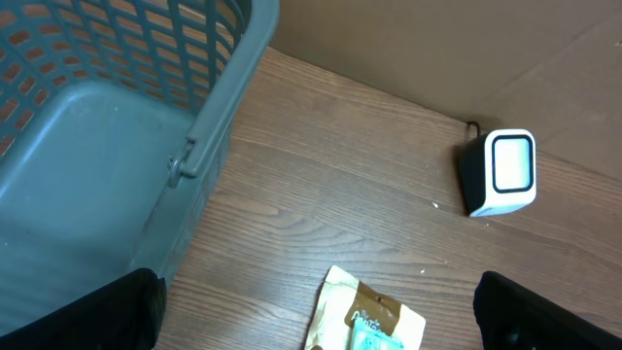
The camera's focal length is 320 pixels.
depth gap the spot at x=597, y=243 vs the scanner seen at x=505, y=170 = 3.3 inches
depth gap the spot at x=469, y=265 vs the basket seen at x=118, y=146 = 2.8 inches
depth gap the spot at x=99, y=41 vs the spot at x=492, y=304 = 10.2 inches
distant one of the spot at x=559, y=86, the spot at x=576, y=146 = the spot at x=576, y=146
